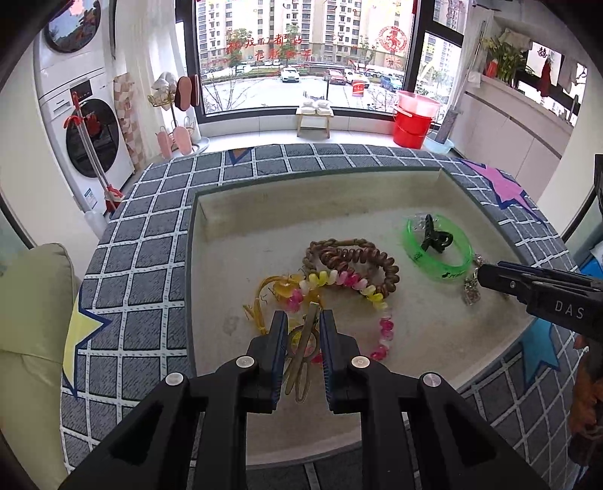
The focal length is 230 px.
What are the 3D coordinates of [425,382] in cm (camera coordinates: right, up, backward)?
(4.2, -4.3, -6.3)

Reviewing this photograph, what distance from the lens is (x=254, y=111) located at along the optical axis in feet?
5.087

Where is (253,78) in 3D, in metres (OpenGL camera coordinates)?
(-0.392, 1.394, -1.389)

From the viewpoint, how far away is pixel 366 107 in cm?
164.0

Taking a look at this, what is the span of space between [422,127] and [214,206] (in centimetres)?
186.2

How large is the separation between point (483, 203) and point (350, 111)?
1747mm

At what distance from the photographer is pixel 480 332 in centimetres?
14.5

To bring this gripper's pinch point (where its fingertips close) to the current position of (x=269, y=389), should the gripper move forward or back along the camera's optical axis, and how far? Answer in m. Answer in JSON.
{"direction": "back", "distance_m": 0.061}

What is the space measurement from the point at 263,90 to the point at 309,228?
1.847 meters

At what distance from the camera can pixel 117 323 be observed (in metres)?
0.141

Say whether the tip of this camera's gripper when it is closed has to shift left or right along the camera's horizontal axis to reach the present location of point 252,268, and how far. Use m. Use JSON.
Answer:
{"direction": "left", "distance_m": 0.040}

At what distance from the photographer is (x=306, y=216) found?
8.47 inches

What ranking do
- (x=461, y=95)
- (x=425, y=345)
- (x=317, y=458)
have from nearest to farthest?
(x=317, y=458), (x=425, y=345), (x=461, y=95)

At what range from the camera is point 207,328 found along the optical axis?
0.139m

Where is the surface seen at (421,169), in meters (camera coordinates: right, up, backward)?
(0.141, 0.106, -0.240)

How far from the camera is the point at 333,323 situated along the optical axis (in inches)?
4.17

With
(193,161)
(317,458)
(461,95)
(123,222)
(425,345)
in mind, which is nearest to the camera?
(317,458)

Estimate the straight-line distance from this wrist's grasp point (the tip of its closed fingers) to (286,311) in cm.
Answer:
2.6

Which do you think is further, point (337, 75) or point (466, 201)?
point (337, 75)

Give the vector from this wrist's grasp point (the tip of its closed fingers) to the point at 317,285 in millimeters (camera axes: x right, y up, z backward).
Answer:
(9, 17, -17)

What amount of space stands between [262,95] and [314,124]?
501 millimetres

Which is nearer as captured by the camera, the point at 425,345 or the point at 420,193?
the point at 425,345

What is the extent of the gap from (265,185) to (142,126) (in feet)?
5.656

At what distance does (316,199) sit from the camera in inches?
8.70

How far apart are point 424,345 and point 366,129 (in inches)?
79.02

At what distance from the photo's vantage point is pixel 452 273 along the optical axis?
168 mm

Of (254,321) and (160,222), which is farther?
(160,222)
